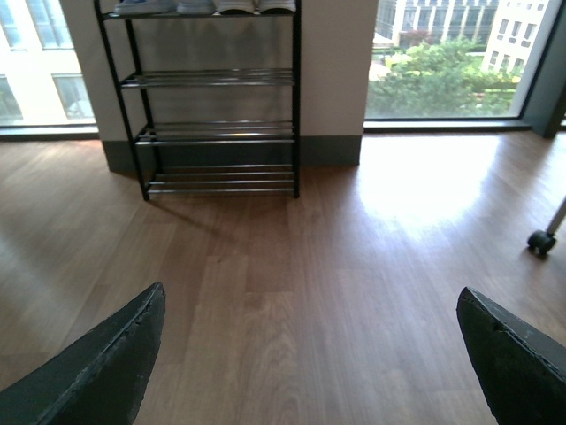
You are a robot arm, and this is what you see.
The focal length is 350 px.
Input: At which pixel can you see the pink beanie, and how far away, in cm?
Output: not in this picture
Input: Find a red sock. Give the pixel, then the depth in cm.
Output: not in view
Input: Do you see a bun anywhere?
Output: no
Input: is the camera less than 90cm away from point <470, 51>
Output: no
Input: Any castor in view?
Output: yes
